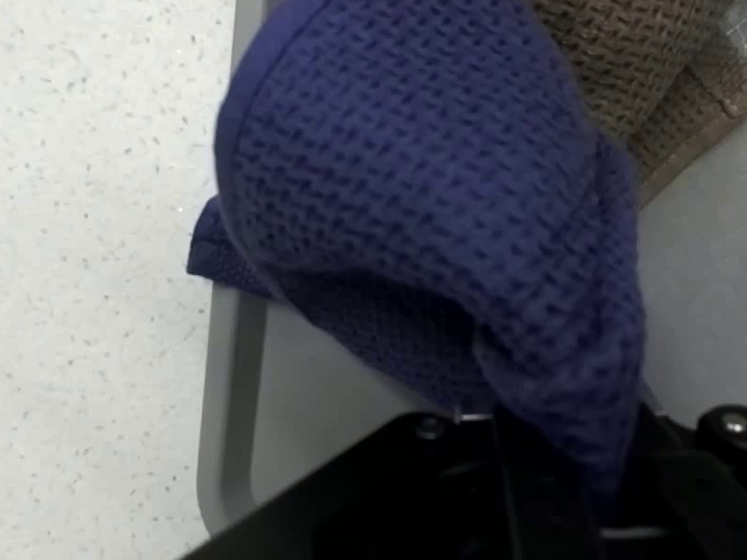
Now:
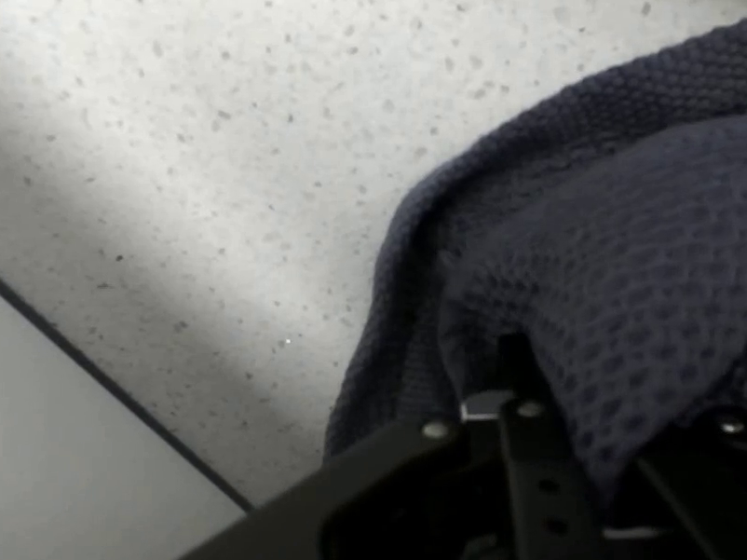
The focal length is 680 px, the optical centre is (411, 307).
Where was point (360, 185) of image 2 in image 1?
out of view
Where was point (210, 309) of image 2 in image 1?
out of view
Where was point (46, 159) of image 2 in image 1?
out of view
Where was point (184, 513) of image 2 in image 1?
out of view
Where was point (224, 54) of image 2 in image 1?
out of view
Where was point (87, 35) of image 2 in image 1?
out of view
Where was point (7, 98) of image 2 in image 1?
out of view
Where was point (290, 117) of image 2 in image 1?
out of view
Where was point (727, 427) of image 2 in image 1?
on the gripper
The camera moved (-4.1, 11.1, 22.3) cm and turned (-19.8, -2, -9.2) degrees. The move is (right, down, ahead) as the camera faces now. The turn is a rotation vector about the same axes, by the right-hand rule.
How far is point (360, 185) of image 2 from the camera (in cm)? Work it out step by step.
In image 1: out of view, so can't triangulate
Depth by eye ≈ 18.9 cm
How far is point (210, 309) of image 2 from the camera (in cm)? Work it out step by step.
In image 1: out of view, so can't triangulate
Depth by eye ≈ 22.4 cm
